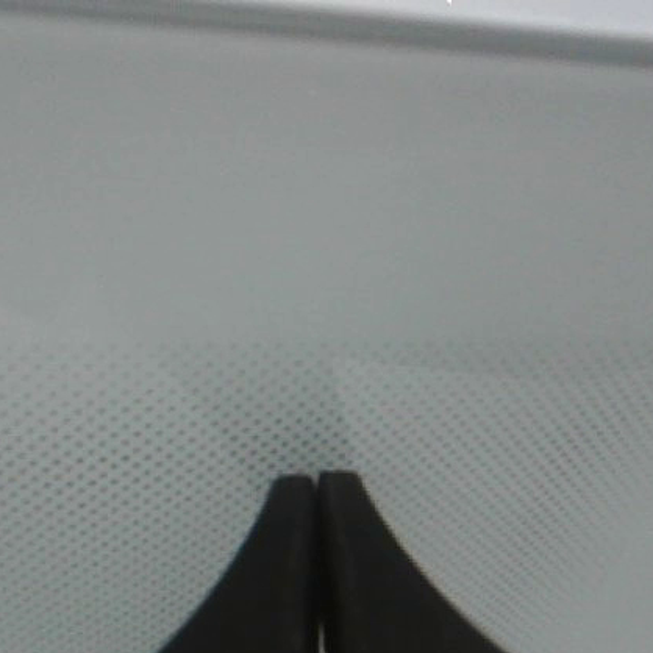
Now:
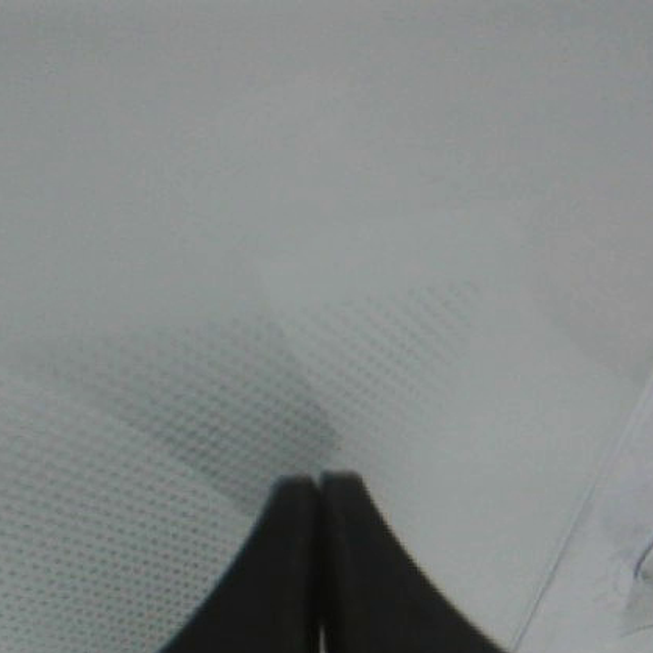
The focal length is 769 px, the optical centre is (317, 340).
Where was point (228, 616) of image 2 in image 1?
on the gripper
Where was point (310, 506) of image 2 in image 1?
on the gripper
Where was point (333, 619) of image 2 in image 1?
on the gripper
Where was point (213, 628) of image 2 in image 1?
on the gripper
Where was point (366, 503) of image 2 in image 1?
on the gripper
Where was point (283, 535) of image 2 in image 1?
on the gripper
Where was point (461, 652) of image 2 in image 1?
on the gripper
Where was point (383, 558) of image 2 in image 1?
on the gripper
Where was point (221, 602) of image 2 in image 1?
on the gripper
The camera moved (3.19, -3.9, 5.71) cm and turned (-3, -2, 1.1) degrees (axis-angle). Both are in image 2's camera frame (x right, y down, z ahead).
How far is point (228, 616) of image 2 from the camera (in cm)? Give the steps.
Match in image 1: it moves with the camera, so can't triangulate
Estimated depth ≈ 8.0 cm
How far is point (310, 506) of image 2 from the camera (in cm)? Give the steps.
Match in image 1: it moves with the camera, so can't triangulate
Estimated depth ≈ 10.5 cm
